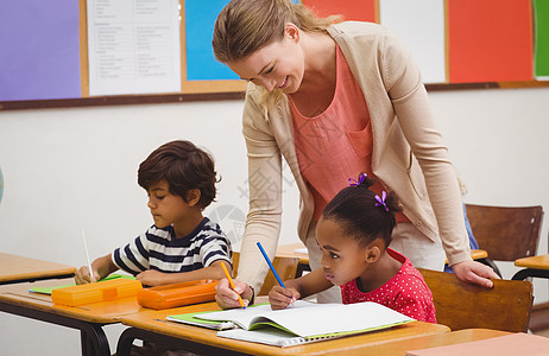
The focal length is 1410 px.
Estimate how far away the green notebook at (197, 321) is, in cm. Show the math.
Endpoints: (170, 315), (235, 327)
Actual size ≈ 11.8 cm
Size in the image = sqrt((235 - 170)^2 + (327 - 315)^2) = 66 px
Depth = focal length * actual size / size in the image = 1410 * 11.8 / 66 = 252.1 cm
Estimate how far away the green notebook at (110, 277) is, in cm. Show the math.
Endpoints: (32, 292), (131, 276)
Actual size ≈ 21.2 cm
Size in the image = sqrt((131 - 32)^2 + (292 - 276)^2) = 100 px
Depth = focal length * actual size / size in the image = 1410 * 21.2 / 100 = 298.9 cm
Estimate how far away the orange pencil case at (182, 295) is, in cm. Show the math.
Endpoints: (137, 301), (216, 291)
Actual size ≈ 15.4 cm
Size in the image = sqrt((216 - 137)^2 + (301 - 291)^2) = 80 px
Depth = focal length * actual size / size in the image = 1410 * 15.4 / 80 = 271.4 cm
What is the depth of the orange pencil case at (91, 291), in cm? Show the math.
Endpoints: (51, 300), (141, 285)
Actual size ≈ 18.6 cm
Size in the image = sqrt((141 - 51)^2 + (300 - 285)^2) = 91 px
Depth = focal length * actual size / size in the image = 1410 * 18.6 / 91 = 288.2 cm
